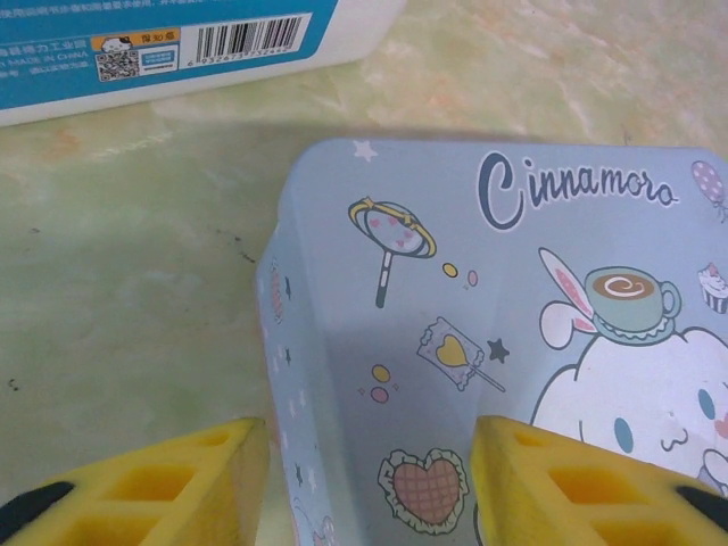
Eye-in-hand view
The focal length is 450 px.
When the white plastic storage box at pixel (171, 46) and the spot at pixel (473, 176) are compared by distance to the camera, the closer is the spot at pixel (473, 176).
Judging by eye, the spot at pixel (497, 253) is 0.110 metres from the camera.
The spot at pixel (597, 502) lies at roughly 0.071 metres from the camera.
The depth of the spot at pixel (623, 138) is 0.282 metres.
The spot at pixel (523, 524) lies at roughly 0.066 metres from the camera.
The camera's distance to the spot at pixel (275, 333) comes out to 0.140 metres.
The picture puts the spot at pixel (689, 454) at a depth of 0.114 metres.
